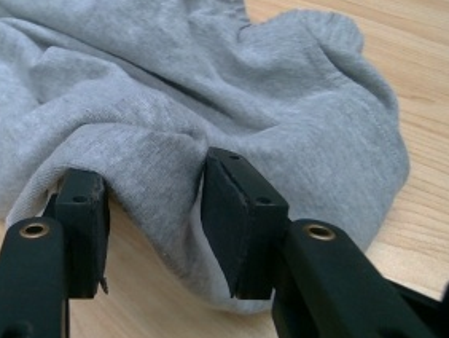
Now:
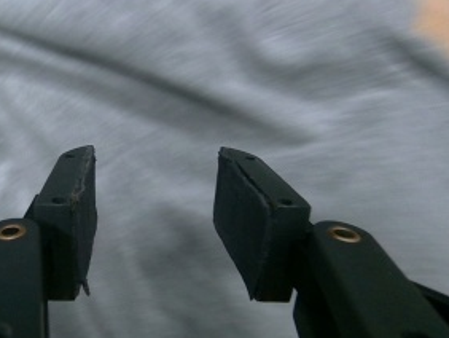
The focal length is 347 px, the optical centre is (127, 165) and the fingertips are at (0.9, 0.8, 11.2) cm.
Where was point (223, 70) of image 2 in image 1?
[206, 70]
